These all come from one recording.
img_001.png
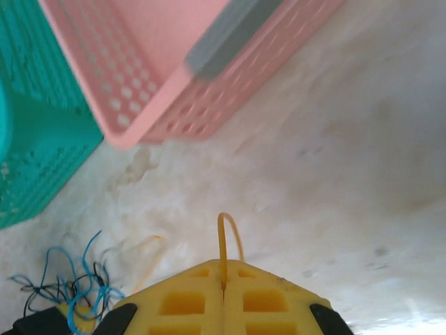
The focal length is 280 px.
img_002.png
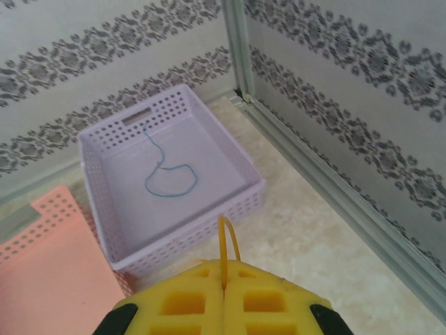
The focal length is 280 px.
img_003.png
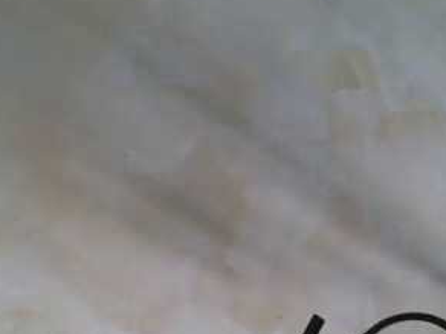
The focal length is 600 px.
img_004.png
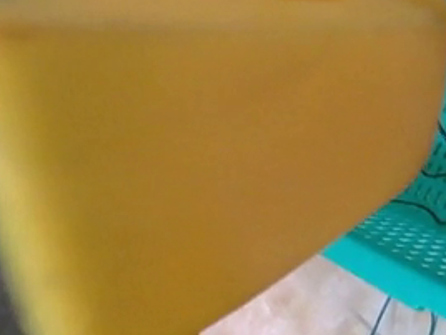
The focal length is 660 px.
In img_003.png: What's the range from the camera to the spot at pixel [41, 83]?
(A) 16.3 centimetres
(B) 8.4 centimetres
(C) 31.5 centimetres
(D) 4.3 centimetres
(A)
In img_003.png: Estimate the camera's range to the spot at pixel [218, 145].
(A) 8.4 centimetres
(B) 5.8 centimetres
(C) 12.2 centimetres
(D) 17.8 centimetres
(D)
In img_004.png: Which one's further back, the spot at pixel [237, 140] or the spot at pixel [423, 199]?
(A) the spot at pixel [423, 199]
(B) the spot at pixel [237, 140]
(A)
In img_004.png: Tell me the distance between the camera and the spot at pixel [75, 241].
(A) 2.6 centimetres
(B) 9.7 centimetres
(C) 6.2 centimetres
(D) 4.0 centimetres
(D)
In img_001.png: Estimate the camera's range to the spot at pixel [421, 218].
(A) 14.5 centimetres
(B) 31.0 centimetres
(A)
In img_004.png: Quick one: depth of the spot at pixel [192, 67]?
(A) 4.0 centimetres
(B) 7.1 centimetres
(A)
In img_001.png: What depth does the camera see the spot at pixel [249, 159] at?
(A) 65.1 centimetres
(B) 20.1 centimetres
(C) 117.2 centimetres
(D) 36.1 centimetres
(B)
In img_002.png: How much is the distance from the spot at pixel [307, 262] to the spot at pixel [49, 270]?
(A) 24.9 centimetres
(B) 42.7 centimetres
(B)
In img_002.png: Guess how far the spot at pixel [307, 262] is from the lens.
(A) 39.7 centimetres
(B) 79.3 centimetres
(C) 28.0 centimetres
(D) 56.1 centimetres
(A)
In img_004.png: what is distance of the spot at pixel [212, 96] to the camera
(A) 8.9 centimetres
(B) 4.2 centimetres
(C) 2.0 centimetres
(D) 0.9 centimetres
(B)
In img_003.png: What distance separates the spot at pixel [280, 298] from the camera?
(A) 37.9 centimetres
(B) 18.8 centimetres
(B)
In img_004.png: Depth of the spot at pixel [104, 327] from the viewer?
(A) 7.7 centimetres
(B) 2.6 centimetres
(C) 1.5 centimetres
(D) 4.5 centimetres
(D)
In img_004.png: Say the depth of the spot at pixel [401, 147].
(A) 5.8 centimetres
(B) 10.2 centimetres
(A)
